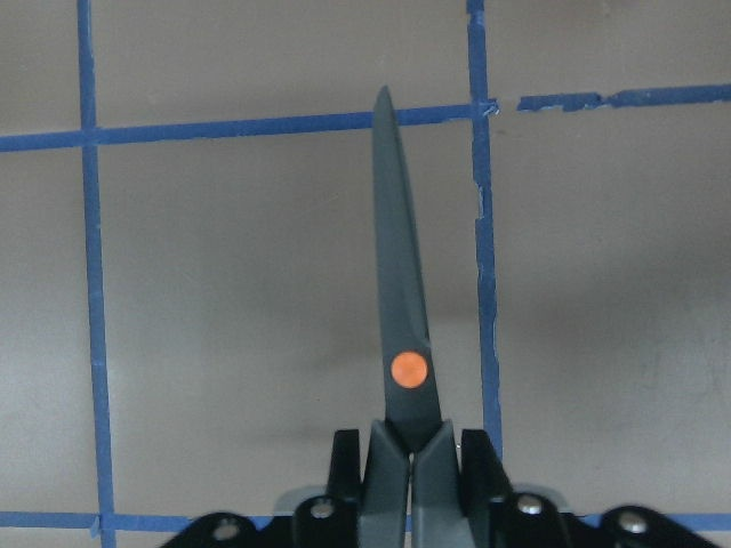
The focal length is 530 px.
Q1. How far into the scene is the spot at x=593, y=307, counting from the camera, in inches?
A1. About 11.9 in from the camera.

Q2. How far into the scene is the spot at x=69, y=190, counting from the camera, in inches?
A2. About 12.9 in from the camera.

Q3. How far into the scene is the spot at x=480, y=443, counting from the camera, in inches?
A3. About 5.8 in from the camera.

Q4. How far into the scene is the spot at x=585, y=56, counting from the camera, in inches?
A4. About 11.8 in from the camera.

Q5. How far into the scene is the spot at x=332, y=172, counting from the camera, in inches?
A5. About 12.4 in from the camera.

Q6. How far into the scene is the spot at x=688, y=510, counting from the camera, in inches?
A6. About 11.7 in from the camera.

